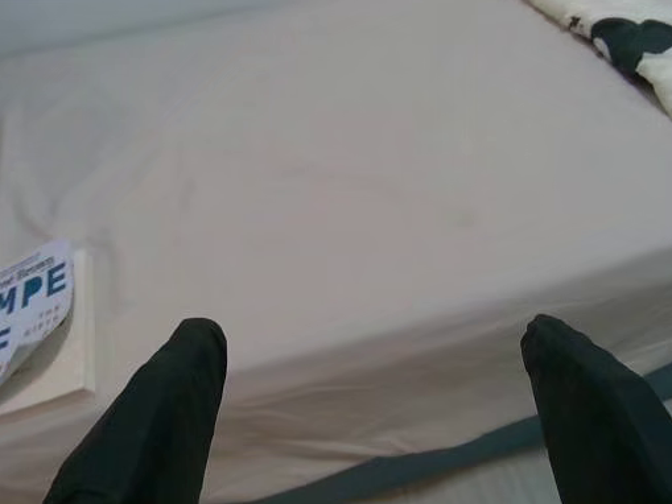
Point to the book, then give the depth in m.
Answer:
column 16, row 329, 0.579 metres
What's the as-the-crow-flies distance from the point at column 634, row 346 to the point at column 469, row 407 in m? Answer in a sentence.
Answer:
The segment joining the point at column 634, row 346 and the point at column 469, row 407 has a length of 0.217 metres.
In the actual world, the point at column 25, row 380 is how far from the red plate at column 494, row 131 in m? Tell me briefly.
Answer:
There isn't a red plate in this view.
Does the point at column 7, row 217 fall at a range of less than 1.3 metres from the camera?
Answer:
Yep
